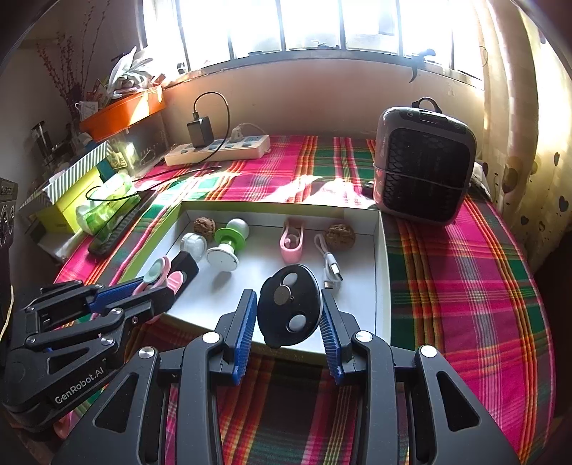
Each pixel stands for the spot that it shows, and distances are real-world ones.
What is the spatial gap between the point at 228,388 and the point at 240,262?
12.6cm

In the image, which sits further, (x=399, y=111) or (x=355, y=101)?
(x=355, y=101)

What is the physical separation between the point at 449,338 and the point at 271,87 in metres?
0.578

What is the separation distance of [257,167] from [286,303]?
1.055ft

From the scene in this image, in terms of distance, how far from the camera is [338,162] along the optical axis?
1.217 feet

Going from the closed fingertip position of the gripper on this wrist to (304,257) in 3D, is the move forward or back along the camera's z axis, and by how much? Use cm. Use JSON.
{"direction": "forward", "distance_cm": 9.0}

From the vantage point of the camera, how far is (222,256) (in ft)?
0.651

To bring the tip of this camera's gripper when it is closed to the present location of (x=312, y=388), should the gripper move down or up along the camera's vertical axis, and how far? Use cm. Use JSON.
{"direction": "down", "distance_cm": 7.1}

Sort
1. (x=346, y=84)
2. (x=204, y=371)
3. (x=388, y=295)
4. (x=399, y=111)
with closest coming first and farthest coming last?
(x=204, y=371) → (x=388, y=295) → (x=399, y=111) → (x=346, y=84)

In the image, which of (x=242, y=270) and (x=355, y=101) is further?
(x=355, y=101)

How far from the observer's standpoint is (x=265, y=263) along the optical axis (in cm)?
21.9

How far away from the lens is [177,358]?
0.069 m

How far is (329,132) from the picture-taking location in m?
0.488

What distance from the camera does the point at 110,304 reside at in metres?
0.097

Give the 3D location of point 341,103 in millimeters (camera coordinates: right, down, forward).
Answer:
(135, -321, 434)

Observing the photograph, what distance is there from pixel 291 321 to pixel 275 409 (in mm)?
85

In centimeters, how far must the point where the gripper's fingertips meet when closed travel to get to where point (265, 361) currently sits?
6.3

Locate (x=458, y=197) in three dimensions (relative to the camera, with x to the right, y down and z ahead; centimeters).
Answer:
(19.1, -4.6, 18.2)

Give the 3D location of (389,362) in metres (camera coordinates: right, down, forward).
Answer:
(0.037, 0.042, 0.061)

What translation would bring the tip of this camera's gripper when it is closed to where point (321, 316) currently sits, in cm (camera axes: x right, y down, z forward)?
(1.6, -0.1, -3.1)

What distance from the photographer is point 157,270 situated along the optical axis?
5.34 inches

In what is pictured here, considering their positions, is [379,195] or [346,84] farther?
[346,84]

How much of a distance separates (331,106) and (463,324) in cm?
50.0

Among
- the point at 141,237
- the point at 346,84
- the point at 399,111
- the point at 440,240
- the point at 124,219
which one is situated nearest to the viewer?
the point at 399,111

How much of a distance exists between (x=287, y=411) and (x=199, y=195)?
0.316 metres

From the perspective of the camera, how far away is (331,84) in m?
0.408

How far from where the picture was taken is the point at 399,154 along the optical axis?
7.58 inches
